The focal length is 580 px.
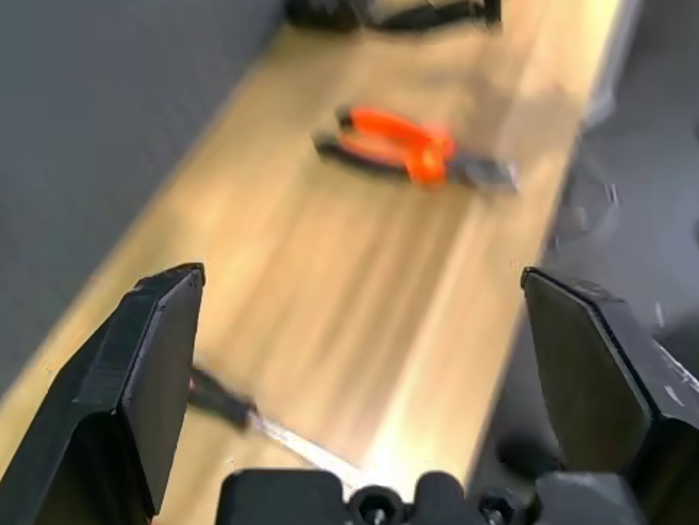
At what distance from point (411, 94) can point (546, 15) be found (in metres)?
0.159

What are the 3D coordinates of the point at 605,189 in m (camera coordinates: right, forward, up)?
(0.510, 1.159, 0.147)

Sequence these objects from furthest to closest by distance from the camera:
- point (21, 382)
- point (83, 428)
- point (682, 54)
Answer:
point (682, 54) > point (21, 382) > point (83, 428)

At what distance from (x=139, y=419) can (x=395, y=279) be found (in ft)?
1.001

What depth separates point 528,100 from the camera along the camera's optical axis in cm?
46.3

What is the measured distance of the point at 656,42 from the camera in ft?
4.535

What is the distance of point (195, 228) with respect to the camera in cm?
42.8

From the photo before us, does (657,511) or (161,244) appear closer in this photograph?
(657,511)

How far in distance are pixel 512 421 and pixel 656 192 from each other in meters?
0.572

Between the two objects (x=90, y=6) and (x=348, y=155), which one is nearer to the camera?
(x=90, y=6)

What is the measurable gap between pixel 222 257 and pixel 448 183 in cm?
17.4

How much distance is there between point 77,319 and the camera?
0.396m

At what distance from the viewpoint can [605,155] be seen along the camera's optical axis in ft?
3.973

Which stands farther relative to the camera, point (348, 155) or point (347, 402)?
point (348, 155)

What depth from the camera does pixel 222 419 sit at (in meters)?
0.338

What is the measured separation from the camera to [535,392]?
0.937m

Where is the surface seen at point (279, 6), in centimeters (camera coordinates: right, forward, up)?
(-6.7, 52.9, 24.1)

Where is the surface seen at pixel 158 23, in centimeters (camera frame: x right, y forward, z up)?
(-13.6, 39.7, 17.0)

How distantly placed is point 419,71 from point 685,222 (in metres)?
0.837

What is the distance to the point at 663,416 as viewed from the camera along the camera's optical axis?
79 millimetres

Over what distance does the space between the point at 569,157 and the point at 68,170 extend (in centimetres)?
35.1

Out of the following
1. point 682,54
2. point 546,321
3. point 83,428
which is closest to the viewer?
point 83,428

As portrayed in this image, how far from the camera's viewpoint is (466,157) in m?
0.418
